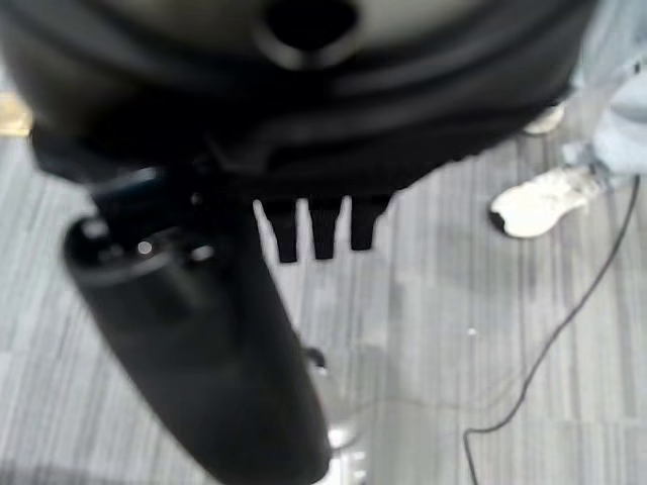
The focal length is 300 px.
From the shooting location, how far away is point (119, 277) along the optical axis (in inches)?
2.20

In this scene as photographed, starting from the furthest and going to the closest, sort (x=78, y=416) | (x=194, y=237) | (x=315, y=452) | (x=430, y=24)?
(x=78, y=416)
(x=315, y=452)
(x=194, y=237)
(x=430, y=24)

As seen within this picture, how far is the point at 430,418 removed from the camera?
59.9cm

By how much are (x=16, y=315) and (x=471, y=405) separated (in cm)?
93.7

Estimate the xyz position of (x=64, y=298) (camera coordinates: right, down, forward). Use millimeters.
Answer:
(-530, 94, 626)

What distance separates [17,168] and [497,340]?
112.4cm

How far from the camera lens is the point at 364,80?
4.6 centimetres

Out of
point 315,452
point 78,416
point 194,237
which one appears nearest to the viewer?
point 194,237

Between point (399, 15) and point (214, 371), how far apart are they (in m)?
0.074

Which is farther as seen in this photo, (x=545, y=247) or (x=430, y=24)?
(x=545, y=247)

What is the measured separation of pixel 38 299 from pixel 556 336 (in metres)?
1.077

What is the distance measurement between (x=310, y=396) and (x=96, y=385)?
2.267 feet

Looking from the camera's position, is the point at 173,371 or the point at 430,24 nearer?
the point at 430,24

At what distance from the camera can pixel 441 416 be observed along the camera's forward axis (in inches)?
23.65

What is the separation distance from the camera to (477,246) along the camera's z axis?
0.676 m

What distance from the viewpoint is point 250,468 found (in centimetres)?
9.6

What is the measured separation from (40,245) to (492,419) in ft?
3.284

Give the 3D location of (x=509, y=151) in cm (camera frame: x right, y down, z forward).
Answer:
(44.3, -24.2, 72.5)

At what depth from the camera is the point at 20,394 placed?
0.584 metres

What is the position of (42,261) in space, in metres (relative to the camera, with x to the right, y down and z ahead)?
(-0.590, 0.018, 0.643)

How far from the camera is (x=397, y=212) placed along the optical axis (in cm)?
68.9

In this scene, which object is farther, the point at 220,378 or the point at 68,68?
the point at 220,378

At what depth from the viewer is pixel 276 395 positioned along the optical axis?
81 millimetres
